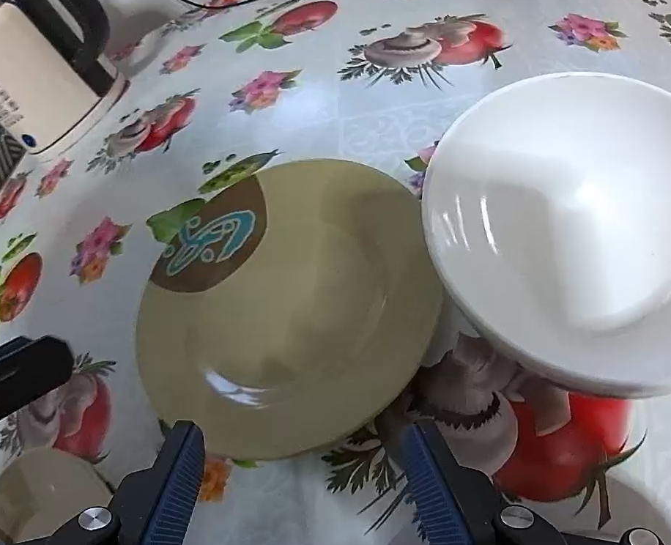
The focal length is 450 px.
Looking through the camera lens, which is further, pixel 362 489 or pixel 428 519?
pixel 362 489

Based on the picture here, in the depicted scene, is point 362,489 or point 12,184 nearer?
point 362,489

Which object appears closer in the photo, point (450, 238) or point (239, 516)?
point (450, 238)

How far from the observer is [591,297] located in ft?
0.477

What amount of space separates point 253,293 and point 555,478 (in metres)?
0.156

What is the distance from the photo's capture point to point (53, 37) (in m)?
0.349

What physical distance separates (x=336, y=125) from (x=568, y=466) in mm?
223

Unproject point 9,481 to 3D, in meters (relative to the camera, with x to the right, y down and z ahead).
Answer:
(-0.183, 0.114, 0.183)

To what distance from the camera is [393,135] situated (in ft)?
0.814

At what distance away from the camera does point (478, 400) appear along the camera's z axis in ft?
0.526

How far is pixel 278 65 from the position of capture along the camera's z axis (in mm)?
336

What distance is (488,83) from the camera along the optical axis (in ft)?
0.817

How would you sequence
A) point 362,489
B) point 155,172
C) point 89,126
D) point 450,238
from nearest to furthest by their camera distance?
point 450,238
point 362,489
point 155,172
point 89,126

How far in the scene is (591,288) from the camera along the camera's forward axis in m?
0.146

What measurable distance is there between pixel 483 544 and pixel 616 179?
0.425 feet

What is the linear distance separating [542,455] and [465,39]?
26.9cm

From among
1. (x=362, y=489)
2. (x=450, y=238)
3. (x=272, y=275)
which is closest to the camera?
(x=450, y=238)

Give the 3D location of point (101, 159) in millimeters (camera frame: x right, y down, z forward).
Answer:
(-212, -109, 365)

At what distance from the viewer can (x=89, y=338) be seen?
0.817 feet

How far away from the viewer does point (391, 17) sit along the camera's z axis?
1.072 ft

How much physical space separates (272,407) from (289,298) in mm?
53

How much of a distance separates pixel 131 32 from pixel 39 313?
1.608 feet

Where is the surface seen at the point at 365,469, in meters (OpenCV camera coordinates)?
(0.012, 0.075, 0.160)
